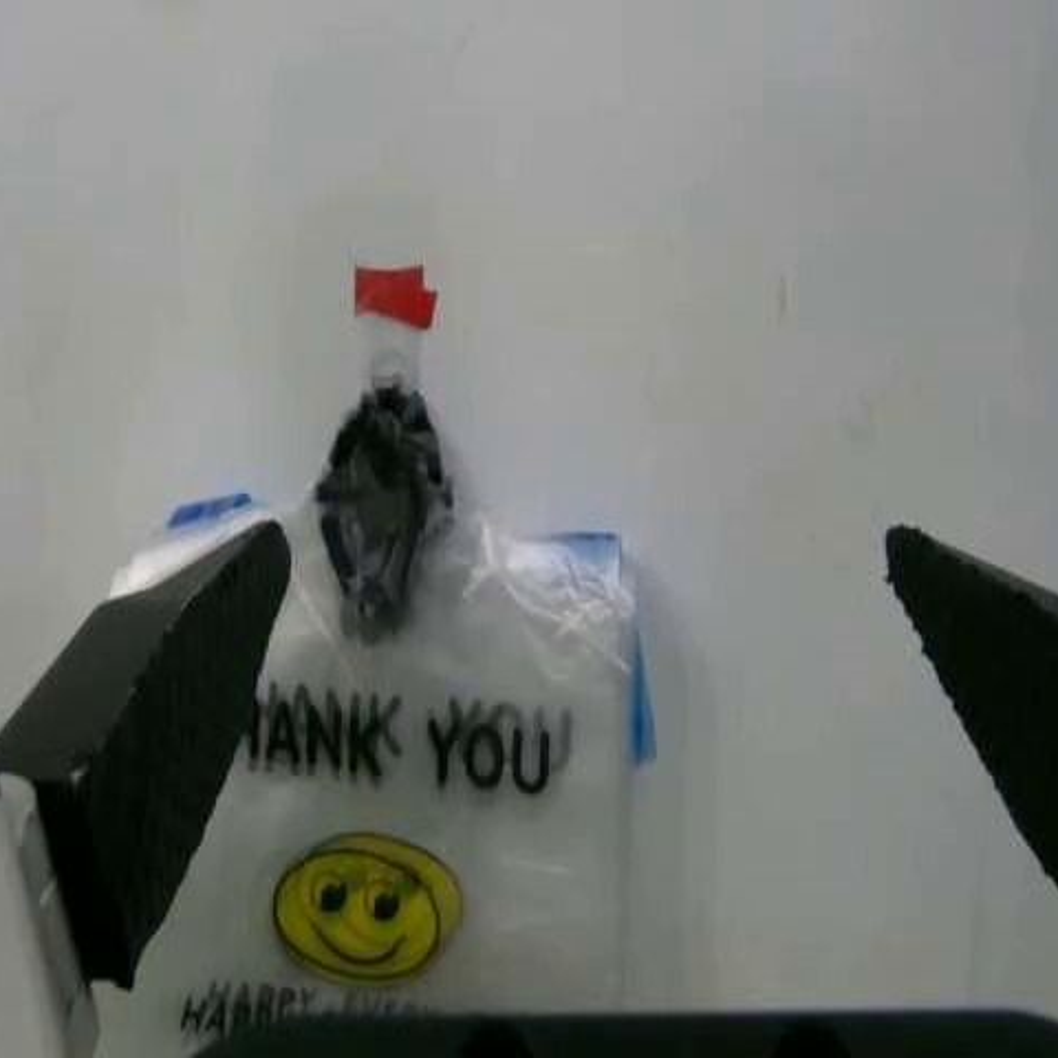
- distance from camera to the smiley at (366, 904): 45.2 cm
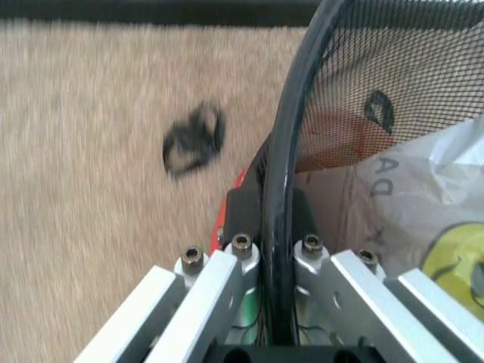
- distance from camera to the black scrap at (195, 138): 35.2 cm
